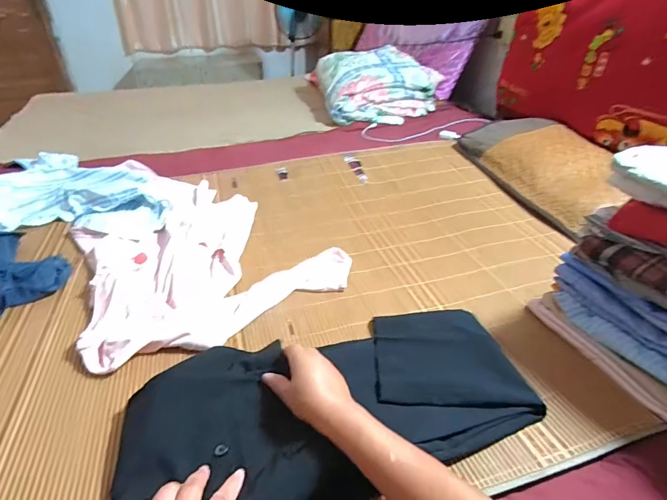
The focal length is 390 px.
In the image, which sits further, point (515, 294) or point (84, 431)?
point (515, 294)

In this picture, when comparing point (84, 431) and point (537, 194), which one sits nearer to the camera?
point (84, 431)

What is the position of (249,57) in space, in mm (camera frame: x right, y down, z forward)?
(-530, -1207, 2407)

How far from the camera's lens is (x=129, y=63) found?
2.403 meters

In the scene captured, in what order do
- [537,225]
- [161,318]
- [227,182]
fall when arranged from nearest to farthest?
[161,318] < [537,225] < [227,182]

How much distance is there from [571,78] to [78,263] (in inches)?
54.15

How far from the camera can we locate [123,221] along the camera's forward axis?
848 millimetres

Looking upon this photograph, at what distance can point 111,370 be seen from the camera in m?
0.544

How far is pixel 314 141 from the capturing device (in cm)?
135.4

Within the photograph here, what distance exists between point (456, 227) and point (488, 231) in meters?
0.071

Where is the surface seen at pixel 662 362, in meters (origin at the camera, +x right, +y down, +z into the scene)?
(0.433, 0.148, 0.534)

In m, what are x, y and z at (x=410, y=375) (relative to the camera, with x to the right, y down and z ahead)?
(0.109, 0.179, 0.561)

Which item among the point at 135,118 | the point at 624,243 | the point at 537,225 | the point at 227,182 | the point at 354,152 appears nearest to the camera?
the point at 624,243

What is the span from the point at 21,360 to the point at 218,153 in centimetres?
85.6

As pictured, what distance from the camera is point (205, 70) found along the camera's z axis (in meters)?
2.427

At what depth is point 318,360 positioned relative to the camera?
0.501 meters

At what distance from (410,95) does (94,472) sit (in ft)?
4.774

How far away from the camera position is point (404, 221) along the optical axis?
0.947 m

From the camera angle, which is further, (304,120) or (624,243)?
(304,120)

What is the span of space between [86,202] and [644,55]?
139.9cm

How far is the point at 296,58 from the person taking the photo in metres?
2.663

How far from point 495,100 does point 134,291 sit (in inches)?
58.12

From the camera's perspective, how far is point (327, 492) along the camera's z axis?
415mm
